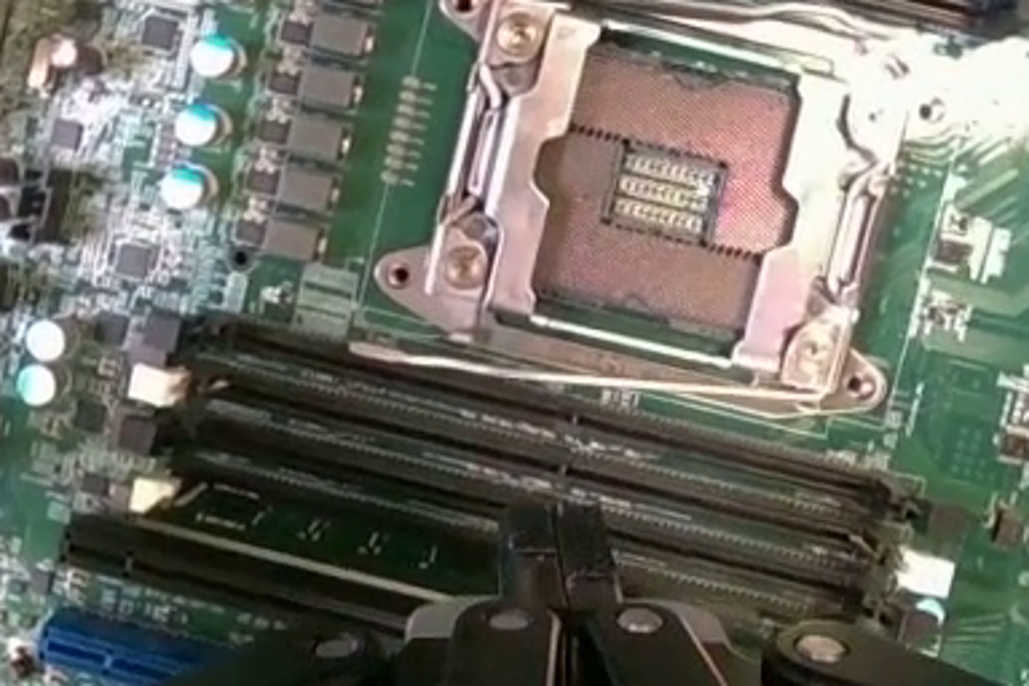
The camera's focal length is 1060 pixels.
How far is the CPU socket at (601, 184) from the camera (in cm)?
20.3
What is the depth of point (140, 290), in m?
0.214
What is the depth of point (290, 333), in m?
0.209
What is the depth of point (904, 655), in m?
0.101
